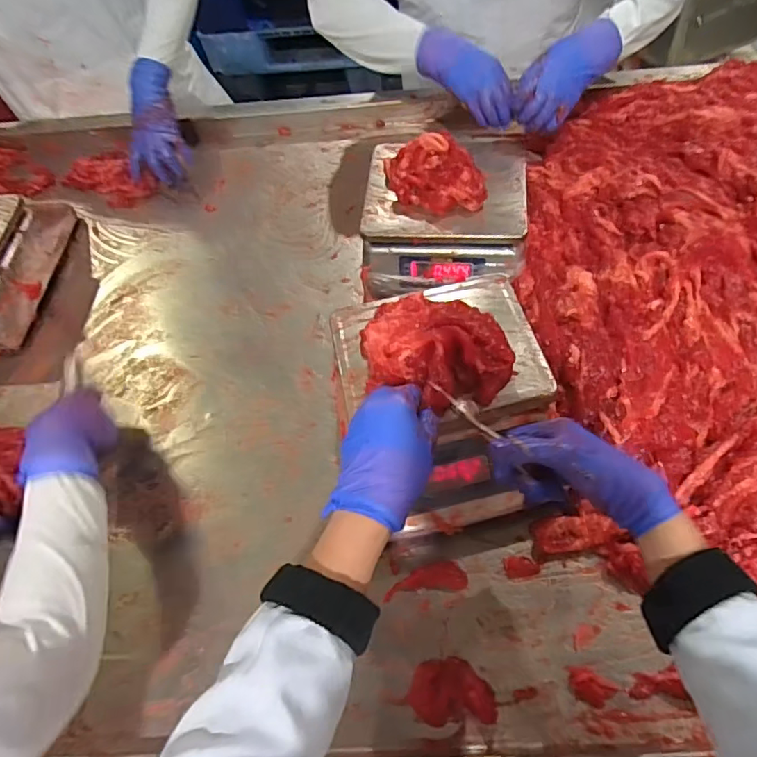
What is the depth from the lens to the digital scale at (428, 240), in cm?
77.9
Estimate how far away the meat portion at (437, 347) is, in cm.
53.2
